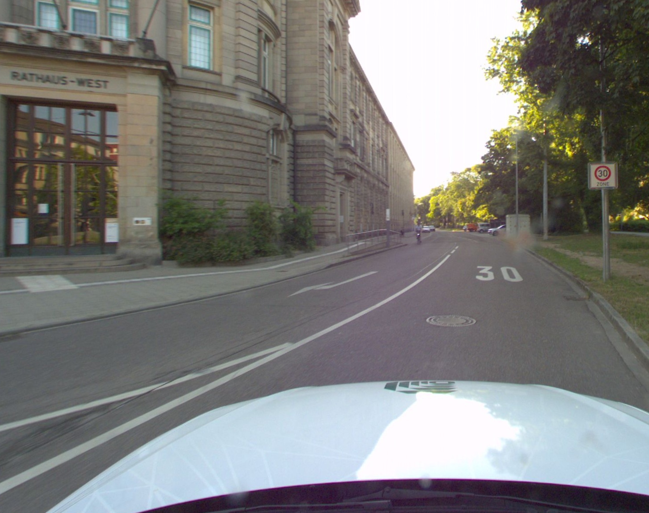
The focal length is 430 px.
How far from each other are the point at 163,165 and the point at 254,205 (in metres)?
3.76

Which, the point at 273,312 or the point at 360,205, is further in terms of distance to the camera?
the point at 360,205

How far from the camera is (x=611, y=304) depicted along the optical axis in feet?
22.1

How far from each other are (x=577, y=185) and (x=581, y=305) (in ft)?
93.0

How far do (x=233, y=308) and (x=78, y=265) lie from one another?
8811 millimetres

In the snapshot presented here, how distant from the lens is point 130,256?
16.0 meters

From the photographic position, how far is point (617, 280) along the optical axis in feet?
31.2

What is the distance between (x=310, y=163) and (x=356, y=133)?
581 inches

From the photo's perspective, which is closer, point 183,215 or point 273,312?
point 273,312

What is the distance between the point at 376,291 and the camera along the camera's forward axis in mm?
9530

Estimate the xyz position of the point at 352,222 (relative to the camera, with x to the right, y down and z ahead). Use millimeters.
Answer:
(2243, -2470, 31462)

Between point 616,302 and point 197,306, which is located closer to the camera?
point 616,302

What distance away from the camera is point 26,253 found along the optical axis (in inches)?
645

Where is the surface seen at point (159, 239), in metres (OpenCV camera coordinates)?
(-5.57, -0.66, 16.74)

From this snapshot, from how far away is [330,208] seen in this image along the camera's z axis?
25.8 m

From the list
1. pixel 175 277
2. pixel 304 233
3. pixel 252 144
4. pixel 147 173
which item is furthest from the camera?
pixel 304 233

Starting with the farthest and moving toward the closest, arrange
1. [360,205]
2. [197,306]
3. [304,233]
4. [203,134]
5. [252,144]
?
[360,205]
[304,233]
[252,144]
[203,134]
[197,306]

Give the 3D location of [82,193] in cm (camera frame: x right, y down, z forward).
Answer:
(-790, -217, 1645)

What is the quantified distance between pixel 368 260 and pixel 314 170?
26.5 feet

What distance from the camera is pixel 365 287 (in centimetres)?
1038

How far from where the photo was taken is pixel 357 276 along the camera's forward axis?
1294cm

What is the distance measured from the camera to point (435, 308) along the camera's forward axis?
7.63 m

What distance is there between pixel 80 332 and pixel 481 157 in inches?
1834
